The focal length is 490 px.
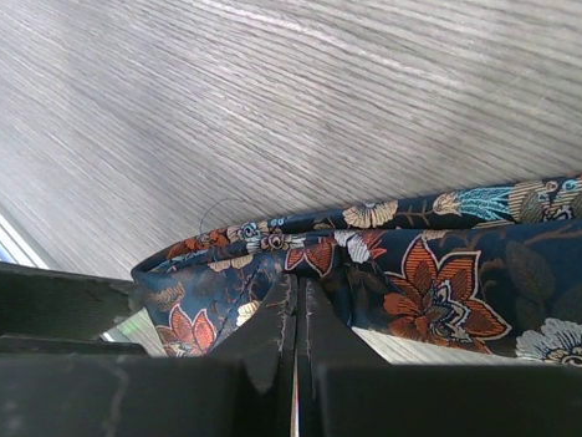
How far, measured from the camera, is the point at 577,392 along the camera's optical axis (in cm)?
3.3

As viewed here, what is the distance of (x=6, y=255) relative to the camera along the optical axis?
469 mm

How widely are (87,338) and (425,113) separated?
163mm

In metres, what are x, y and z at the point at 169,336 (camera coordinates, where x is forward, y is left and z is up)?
(0.171, 0.042, -0.041)

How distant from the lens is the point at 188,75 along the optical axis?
17.3 centimetres

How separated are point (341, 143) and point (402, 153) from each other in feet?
0.064

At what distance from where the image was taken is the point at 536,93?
95mm

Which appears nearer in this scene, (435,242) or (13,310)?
(435,242)

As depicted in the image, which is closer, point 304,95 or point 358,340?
point 358,340

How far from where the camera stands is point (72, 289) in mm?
194

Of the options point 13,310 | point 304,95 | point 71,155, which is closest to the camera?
point 304,95

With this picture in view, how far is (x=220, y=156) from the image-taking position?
0.176 m

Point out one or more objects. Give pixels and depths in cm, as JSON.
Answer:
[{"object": "fabric", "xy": [470, 267], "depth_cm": 10.5}]

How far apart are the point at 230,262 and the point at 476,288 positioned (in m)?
0.081

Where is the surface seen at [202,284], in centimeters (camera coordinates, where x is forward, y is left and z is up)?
(16.2, 2.9, -2.2)

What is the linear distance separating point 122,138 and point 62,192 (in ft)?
0.342

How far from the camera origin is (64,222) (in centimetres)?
32.3

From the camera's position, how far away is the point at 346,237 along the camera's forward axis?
0.133 metres
